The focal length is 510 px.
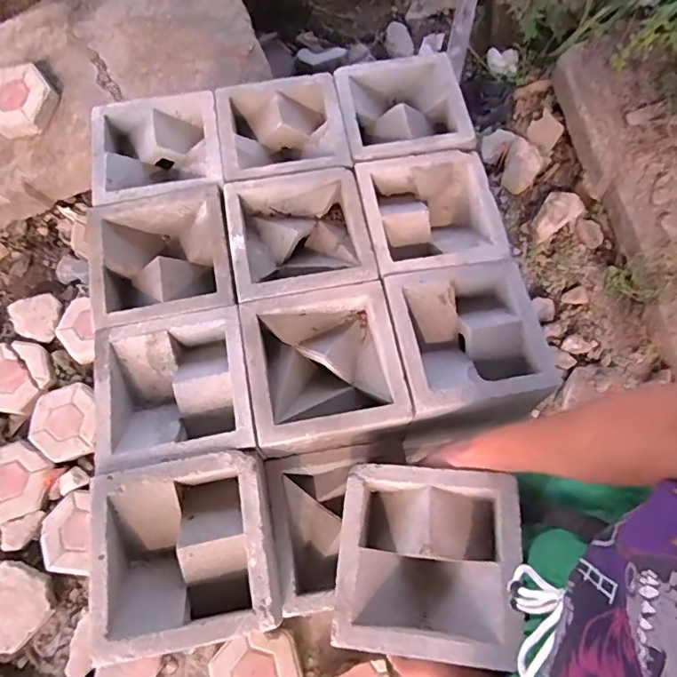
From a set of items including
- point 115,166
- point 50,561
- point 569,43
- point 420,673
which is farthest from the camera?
point 569,43

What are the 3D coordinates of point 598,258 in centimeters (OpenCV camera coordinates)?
(78.0, -24.1, 152.1)

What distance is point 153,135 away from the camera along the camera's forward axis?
0.801 meters

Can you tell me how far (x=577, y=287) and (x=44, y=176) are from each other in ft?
5.141

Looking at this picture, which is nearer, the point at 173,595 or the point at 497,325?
the point at 173,595

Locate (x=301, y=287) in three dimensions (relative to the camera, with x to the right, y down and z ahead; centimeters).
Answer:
(-5.1, -7.0, 69.6)

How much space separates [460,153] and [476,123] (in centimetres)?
104.0

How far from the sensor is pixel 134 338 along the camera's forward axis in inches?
27.03

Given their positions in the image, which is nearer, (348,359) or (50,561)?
(348,359)

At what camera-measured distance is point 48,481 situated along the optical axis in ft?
4.341

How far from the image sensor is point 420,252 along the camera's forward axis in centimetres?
77.1

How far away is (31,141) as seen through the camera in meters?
1.428

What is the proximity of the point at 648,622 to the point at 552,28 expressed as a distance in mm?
1744

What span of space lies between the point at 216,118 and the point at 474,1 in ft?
4.059

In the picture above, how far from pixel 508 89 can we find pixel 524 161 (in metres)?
0.252

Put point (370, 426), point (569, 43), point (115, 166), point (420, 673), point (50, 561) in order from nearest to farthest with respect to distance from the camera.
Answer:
point (420, 673) → point (370, 426) → point (115, 166) → point (50, 561) → point (569, 43)

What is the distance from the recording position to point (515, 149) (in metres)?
1.618

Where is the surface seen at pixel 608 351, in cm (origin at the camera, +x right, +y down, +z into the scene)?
(75.9, 3.6, 142.5)

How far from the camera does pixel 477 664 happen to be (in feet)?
1.659

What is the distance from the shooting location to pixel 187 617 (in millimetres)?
570

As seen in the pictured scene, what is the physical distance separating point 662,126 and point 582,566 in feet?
4.359

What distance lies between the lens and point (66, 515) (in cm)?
129.7
